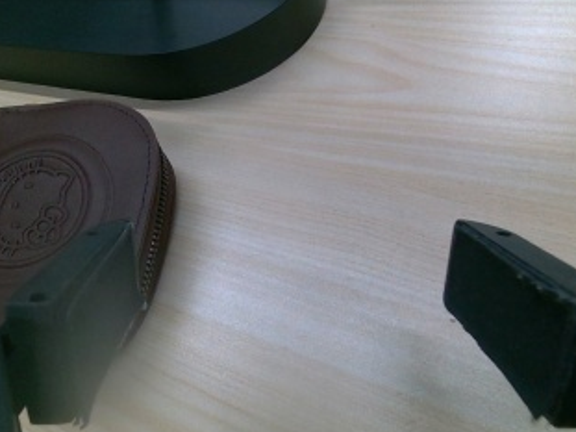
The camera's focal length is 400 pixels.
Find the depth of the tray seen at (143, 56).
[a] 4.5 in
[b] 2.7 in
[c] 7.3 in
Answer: c
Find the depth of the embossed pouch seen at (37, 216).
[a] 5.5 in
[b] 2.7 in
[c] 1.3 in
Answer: a
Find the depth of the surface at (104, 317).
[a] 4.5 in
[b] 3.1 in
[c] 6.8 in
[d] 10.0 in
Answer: b
